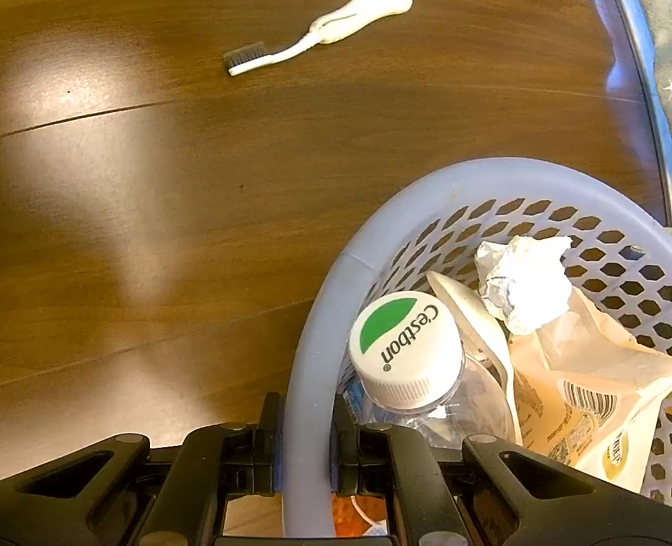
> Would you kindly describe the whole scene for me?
A black gripper is at the rim of a pale bluish plastic basket with holes in its sides, standing on a brown wood-look surface. Inside the basket are a clear bottle with a white and green cap, a crumpled white piece that looks like paper, and a tan packet with a barcode, among other things. A white toothbrush with dark bristles lies outside the basket.
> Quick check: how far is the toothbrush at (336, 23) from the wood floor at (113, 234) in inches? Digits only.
8.0
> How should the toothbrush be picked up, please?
Grip it by its white handle and keep the jaws off the dark bristles.
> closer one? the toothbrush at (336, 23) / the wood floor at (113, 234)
wood floor
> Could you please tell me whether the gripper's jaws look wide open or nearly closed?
Nearly closed, around the basket's rim.
